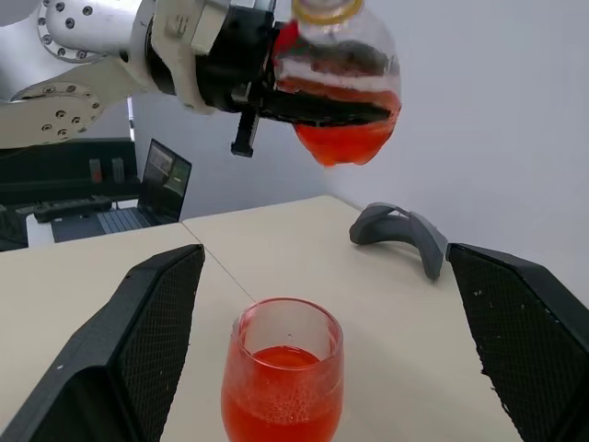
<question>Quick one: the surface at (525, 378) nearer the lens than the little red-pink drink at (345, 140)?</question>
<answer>yep</answer>
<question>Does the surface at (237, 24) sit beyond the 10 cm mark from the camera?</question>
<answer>yep</answer>
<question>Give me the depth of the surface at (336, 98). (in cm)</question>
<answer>about 21.3 cm</answer>
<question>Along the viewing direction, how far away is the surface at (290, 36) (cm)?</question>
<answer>about 20.1 cm</answer>
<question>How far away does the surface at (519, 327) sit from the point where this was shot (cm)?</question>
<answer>about 7.2 cm</answer>
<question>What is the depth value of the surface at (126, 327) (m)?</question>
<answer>about 0.061 m</answer>
